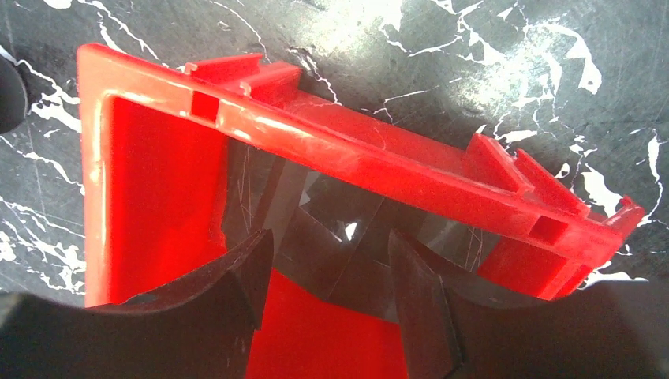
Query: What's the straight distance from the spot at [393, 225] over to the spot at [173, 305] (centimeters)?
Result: 12.1 centimeters
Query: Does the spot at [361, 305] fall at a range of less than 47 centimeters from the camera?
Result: yep
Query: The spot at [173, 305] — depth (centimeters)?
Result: 6.6 centimeters
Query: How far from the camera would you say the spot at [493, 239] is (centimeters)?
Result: 16.1 centimeters
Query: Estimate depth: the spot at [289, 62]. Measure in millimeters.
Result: 152 millimeters
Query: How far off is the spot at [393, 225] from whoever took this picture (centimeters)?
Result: 17.1 centimeters
